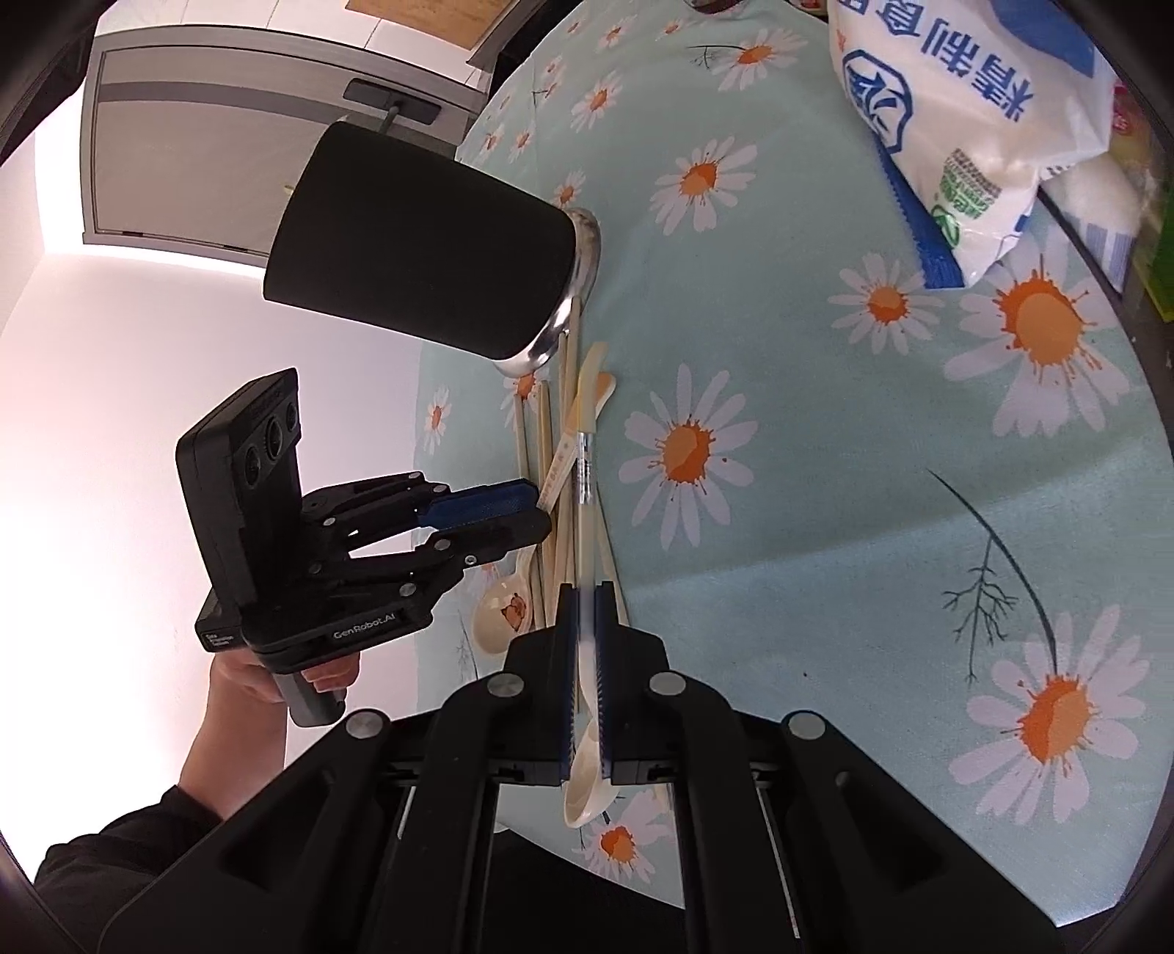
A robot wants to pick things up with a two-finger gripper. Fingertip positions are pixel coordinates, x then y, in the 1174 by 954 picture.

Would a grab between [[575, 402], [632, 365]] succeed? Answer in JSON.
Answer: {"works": true}

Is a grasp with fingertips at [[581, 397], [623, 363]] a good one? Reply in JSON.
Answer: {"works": true}

